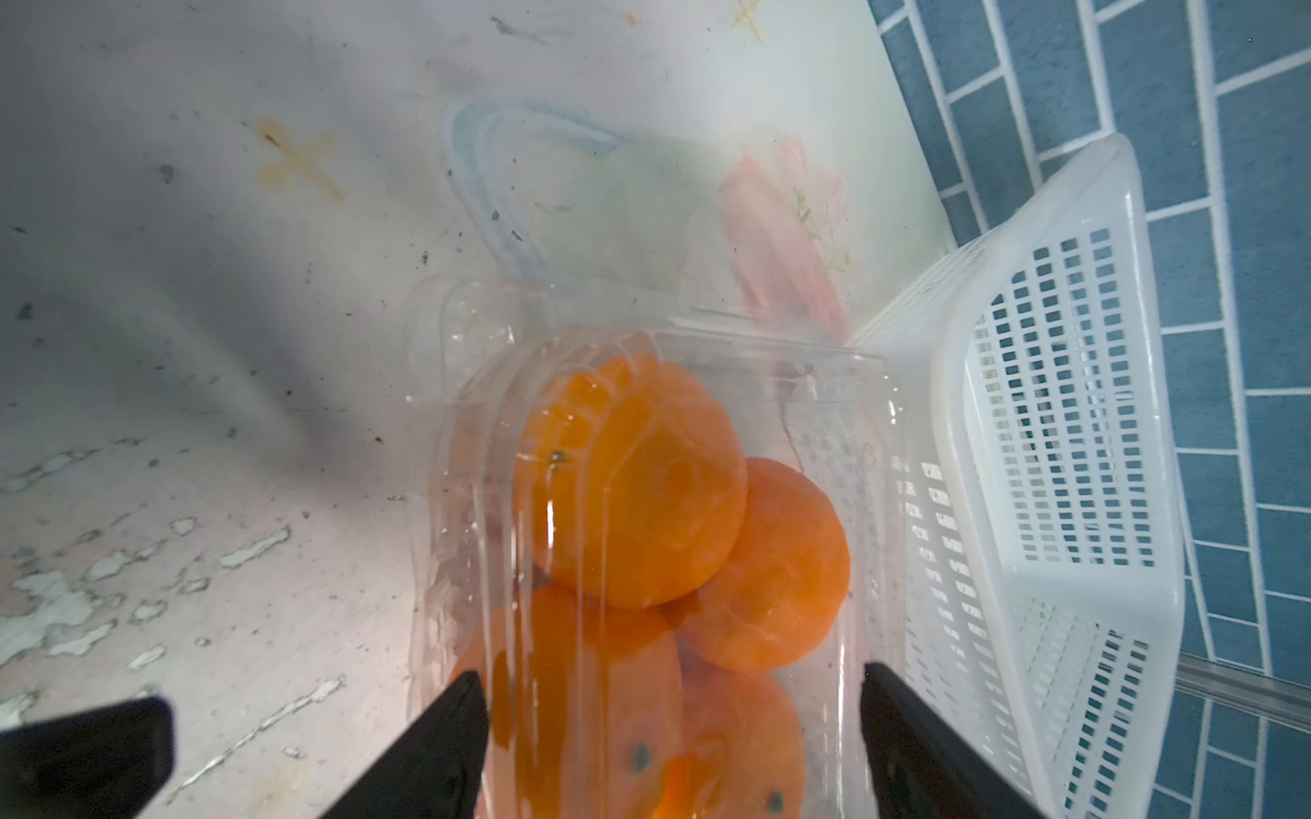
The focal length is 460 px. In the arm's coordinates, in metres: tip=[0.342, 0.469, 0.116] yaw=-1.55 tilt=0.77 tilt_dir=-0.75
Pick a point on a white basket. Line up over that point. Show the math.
White basket: pixel (1064, 355)
Spot straight below the gripper: (518, 573)
Gap right in the image ≈ 0.381 m
Gap up in the image ≈ 0.112 m
Image right, in the arm's axes = (cos(yaw), sin(yaw)) = (cos(-1.55), sin(-1.55)) = (0.021, -1.000)
Image up, in the arm's axes = (-sin(yaw), cos(yaw)) = (1.000, 0.021)
Move = gap right × image right + gap up × image up = 0.381 × (0.021, -1.000) + 0.112 × (1.000, 0.021) = (0.120, -0.379) m
Target = tip + move = (0.342, 0.469) + (0.120, -0.379) = (0.462, 0.090) m
Length of the move = √(0.120² + (-0.379)²) = 0.398 m
Lined up before moving (within 0.02 m)? 0.398 ≥ 0.02, so no
